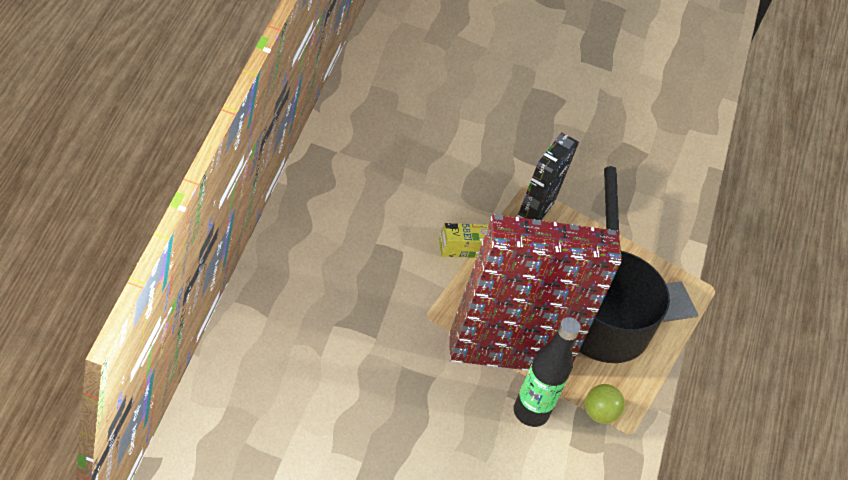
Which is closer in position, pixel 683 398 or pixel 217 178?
pixel 217 178

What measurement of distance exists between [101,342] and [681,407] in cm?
224.9

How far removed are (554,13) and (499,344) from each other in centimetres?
90.6

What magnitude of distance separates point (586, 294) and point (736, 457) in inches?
57.82

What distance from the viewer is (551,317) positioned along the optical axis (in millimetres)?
2519

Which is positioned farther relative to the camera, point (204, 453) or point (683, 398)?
point (683, 398)

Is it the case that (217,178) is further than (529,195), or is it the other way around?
(529,195)

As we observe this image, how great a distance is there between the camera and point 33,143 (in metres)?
3.96

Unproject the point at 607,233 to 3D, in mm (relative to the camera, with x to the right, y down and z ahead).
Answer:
(278, -10, 2440)

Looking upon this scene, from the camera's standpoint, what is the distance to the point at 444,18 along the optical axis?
3.14m

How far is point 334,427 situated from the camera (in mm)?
2480

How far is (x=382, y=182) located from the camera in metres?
2.83

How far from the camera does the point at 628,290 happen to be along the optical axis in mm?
2763

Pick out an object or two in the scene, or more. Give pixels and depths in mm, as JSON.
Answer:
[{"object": "box", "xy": [531, 289], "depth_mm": 2465}]

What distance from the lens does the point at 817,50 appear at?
4.83 metres

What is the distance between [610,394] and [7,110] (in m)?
2.06

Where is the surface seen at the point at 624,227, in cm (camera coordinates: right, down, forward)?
(35.9, -2.2, 287.9)

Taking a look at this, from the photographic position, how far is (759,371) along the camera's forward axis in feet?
13.05
